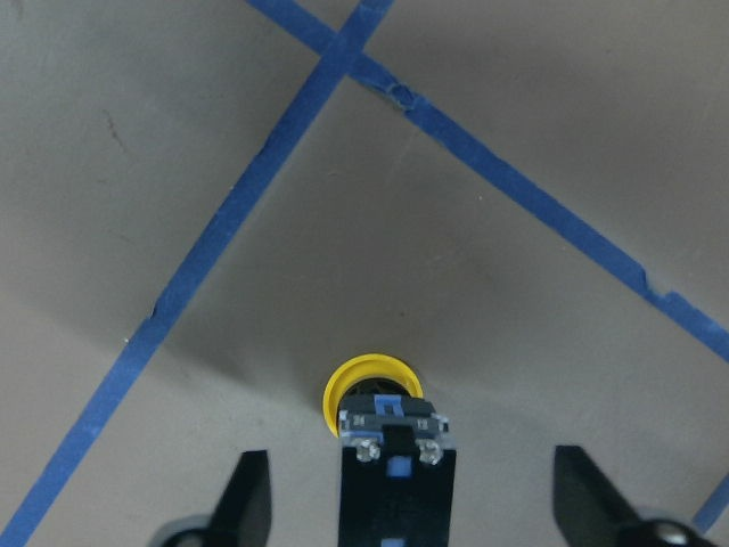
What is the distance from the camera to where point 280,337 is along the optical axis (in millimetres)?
205

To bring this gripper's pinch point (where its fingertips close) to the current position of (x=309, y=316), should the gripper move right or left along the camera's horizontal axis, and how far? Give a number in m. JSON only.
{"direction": "left", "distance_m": 0.035}

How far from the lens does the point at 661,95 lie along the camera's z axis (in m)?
0.206

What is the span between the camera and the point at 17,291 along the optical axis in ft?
0.636

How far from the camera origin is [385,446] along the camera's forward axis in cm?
14.7

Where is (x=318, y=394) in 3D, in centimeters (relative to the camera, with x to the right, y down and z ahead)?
(-2.0, 4.8, 20.9)

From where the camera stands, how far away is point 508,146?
20.3 centimetres

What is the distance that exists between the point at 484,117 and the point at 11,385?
0.206 meters

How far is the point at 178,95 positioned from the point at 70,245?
0.223ft

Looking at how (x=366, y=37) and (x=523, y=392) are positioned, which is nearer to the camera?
(x=366, y=37)

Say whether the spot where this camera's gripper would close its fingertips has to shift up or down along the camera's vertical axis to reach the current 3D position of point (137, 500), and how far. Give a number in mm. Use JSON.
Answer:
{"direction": "down", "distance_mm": 32}

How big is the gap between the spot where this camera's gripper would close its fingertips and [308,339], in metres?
0.066

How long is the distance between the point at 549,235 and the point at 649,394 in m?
0.082

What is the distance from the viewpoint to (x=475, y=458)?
0.219m

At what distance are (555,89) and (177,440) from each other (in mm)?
200

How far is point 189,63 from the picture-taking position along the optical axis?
0.189 metres

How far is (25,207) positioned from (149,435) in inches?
3.80

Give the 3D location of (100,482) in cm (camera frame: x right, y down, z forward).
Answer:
(-10.5, 8.2, 20.6)

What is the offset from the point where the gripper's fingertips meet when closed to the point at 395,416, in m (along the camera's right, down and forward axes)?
(-0.004, -0.013, 0.005)

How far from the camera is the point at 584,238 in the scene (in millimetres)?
210

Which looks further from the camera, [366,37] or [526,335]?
[526,335]

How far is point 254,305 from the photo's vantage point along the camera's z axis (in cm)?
20.2

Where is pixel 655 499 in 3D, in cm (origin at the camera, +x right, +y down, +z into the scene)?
(12.4, 9.9, 22.8)
